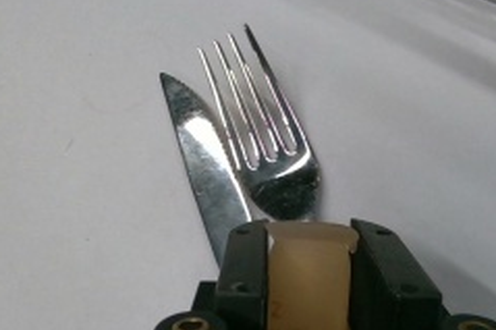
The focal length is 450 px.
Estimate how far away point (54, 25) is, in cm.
19.7
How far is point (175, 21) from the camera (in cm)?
17.9
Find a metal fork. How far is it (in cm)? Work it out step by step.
Location: (268, 148)
Endpoints: (224, 148), (293, 115)
Apparent size = sqrt((293 - 224)^2 + (148 - 115)^2) = 76 px
Physical size ≈ 2.5 cm
Depth = focal length * physical size / apparent size = 450 * 2.5 / 76 = 14.8 cm
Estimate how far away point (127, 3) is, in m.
0.191
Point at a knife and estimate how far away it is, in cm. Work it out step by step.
Location: (218, 196)
Endpoints: (188, 170), (227, 157)
Apparent size = sqrt((227 - 188)^2 + (170 - 157)^2) = 41 px
Physical size ≈ 1.4 cm
Depth = focal length * physical size / apparent size = 450 * 1.4 / 41 = 15.4 cm
